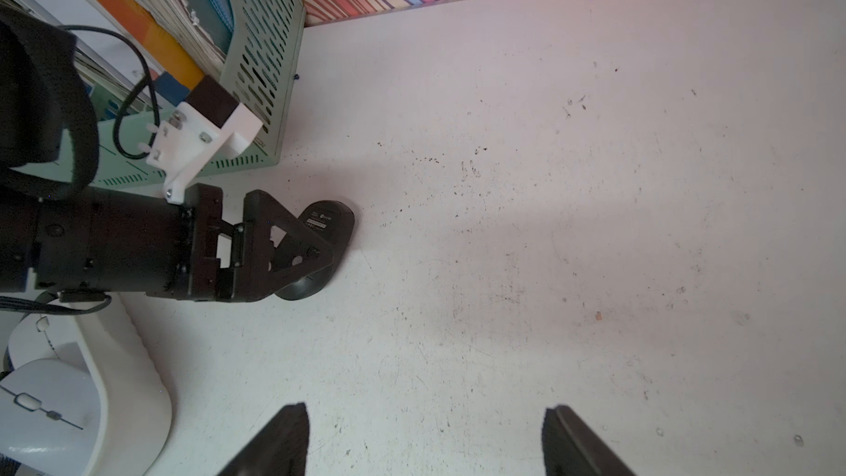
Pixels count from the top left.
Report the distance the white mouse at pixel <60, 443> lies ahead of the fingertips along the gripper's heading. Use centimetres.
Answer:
8
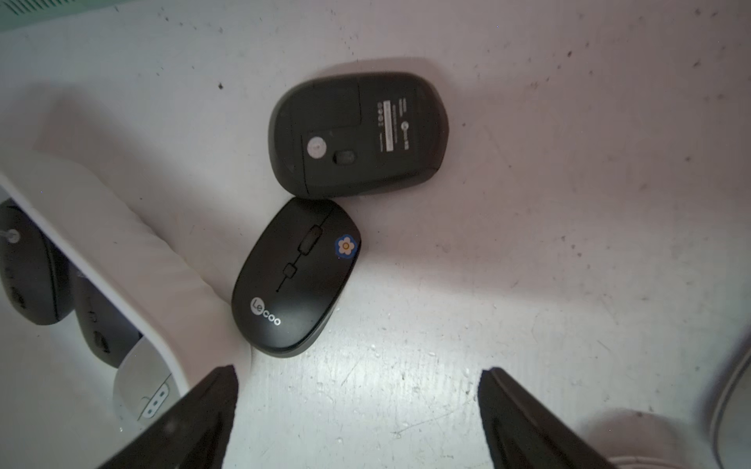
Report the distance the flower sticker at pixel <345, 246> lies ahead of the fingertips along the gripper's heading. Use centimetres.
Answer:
7
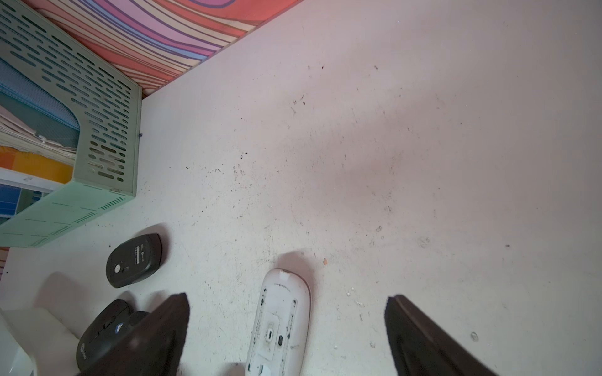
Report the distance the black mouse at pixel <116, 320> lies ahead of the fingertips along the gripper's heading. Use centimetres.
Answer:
12
